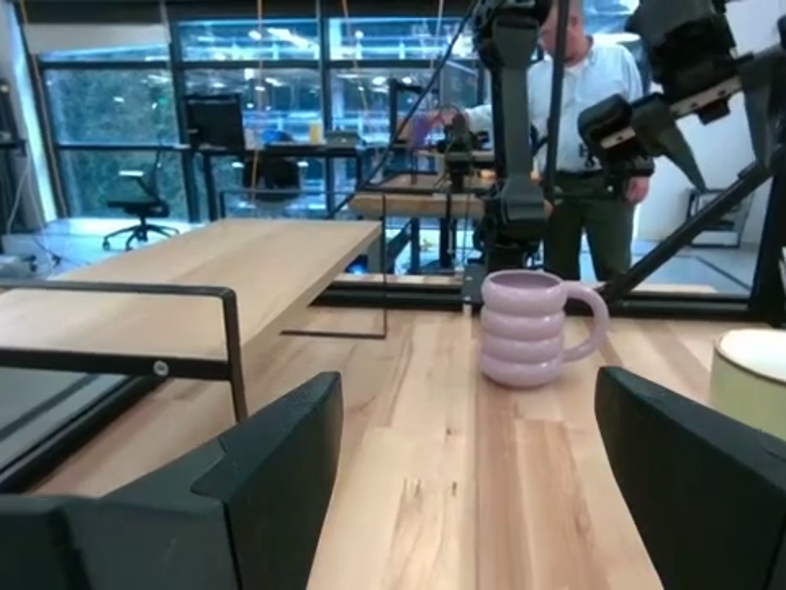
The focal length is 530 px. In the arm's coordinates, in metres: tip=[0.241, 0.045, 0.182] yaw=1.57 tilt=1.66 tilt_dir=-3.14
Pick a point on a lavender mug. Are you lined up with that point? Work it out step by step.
Lavender mug: pixel (534, 328)
Spot straight below the gripper: below the picture
Error right in the picture ≈ 0.104 m
Error up in the picture ≈ 0.396 m
Picture right, in the arm's axes = (cos(yaw), sin(yaw)) = (cos(1.57), sin(1.57)) = (0.001, 1.000)
Picture up, in the arm's axes = (-sin(yaw), cos(yaw)) = (-1.000, 0.001)
Move = error right × picture right + error up × picture up = 0.104 × (0.001, 1.000) + 0.396 × (-1.000, 0.001) = (-0.396, 0.104) m
Goal = tip + move = (0.241, 0.045) + (-0.396, 0.104) = (-0.155, 0.149) m
Distance to move = √((-0.396)² + 0.104²) = 0.409 m
Lined up (within 0.02 m)? 0.409 ≥ 0.02, so no
